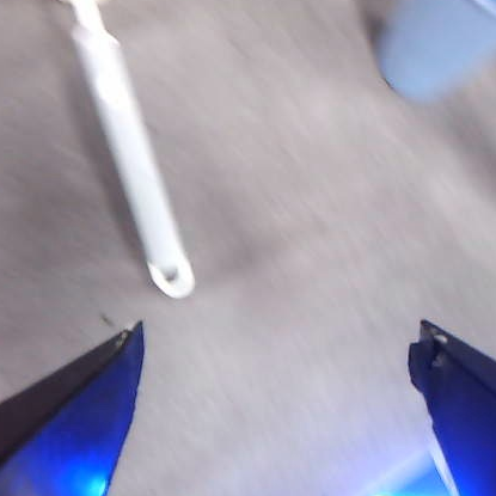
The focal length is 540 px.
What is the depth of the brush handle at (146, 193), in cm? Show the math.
Physical span ≈ 16.6 cm
Edges: (92, 29), (180, 297)
Apparent span = sqrt((180 - 92)^2 + (297 - 29)^2) = 282 px
Depth = focal length * physical span / apparent span = 540 * 16.6 / 282 = 31.8 cm
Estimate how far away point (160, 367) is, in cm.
29.2
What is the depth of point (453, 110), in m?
0.400
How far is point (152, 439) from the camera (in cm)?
8.1
